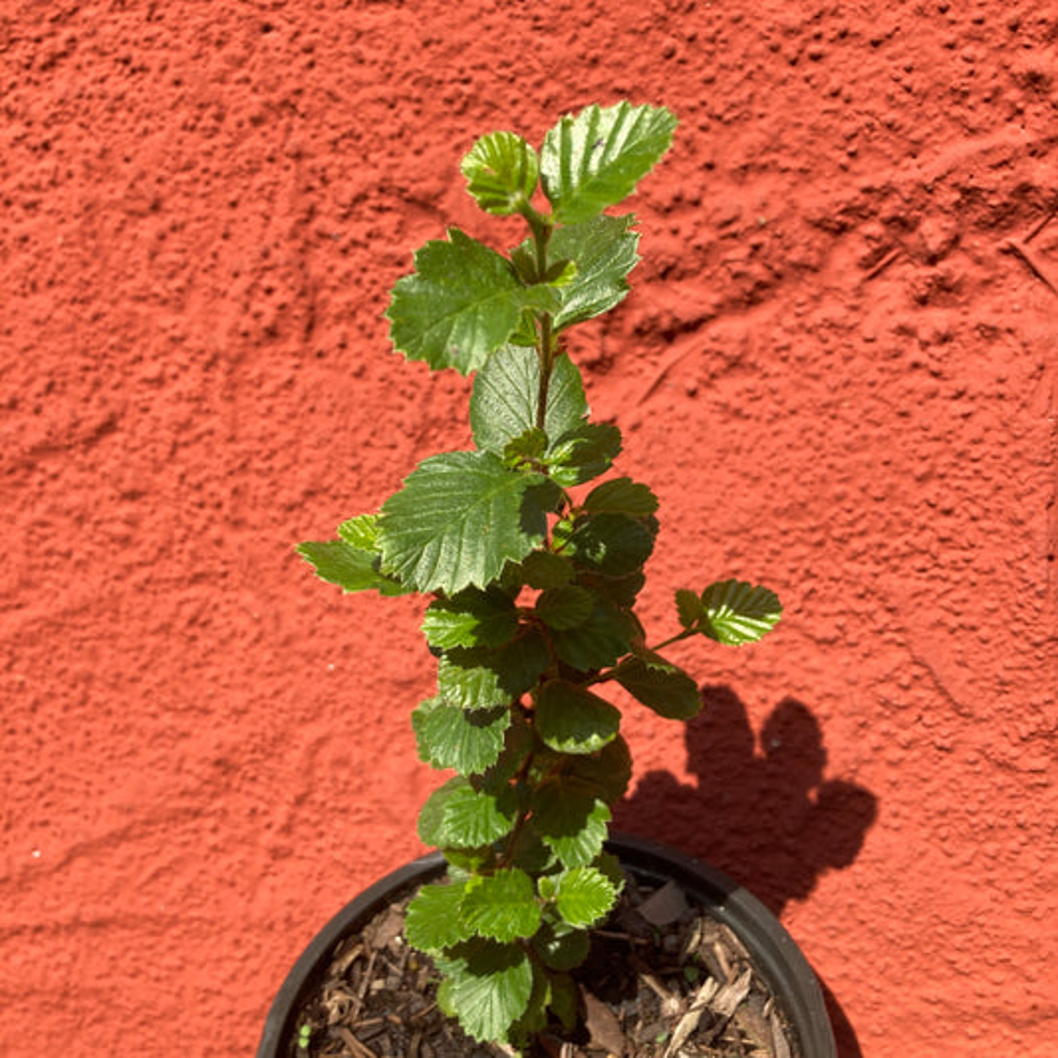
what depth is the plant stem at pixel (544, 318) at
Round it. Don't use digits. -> forty-four centimetres
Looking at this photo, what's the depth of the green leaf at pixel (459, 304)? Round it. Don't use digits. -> forty-one centimetres
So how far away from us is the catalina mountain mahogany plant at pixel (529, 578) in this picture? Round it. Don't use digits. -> forty-six centimetres
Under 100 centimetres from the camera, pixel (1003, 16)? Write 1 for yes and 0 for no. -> 1
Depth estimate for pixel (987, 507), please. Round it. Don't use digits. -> sixty-eight centimetres
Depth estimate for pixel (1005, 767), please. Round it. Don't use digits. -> sixty-nine centimetres
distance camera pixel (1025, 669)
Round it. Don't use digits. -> sixty-eight centimetres
